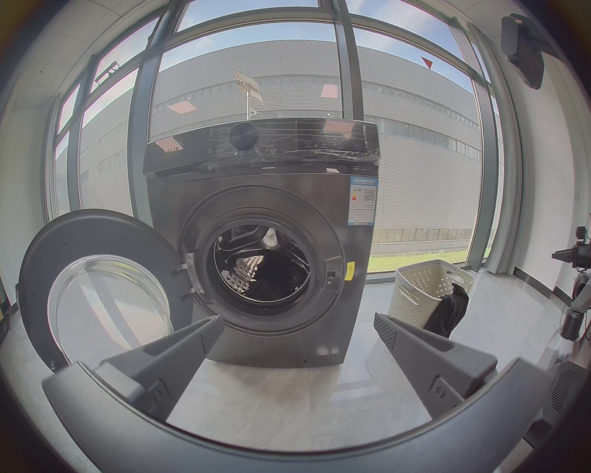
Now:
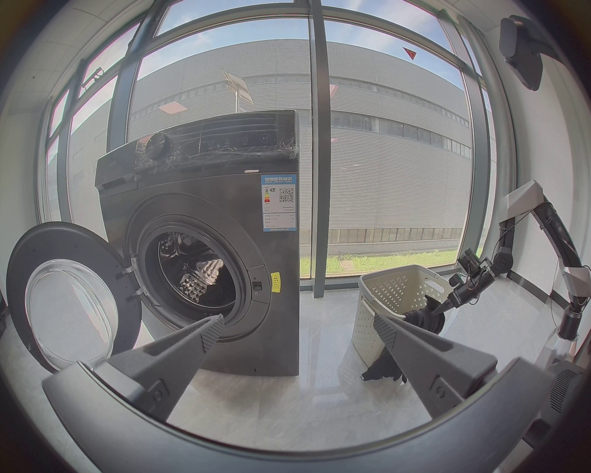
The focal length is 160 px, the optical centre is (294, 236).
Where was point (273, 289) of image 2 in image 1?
[346, 278]
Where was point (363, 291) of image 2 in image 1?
[401, 281]
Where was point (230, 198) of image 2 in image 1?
[322, 194]
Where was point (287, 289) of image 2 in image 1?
[357, 278]
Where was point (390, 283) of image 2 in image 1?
[418, 275]
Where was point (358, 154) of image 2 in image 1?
[385, 158]
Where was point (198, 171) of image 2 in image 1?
[292, 167]
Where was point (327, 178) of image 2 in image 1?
hidden
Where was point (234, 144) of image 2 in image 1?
[330, 146]
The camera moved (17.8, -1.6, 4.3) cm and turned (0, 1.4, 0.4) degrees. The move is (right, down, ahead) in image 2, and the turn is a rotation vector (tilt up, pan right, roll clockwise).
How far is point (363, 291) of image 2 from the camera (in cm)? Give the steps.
Same point in image 1: (401, 281)
Lens distortion: too large to triangulate
Estimated depth ≈ 54.6 cm
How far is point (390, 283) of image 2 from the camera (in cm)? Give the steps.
Same point in image 1: (418, 275)
Lens distortion: too large to triangulate
Estimated depth ≈ 66.3 cm
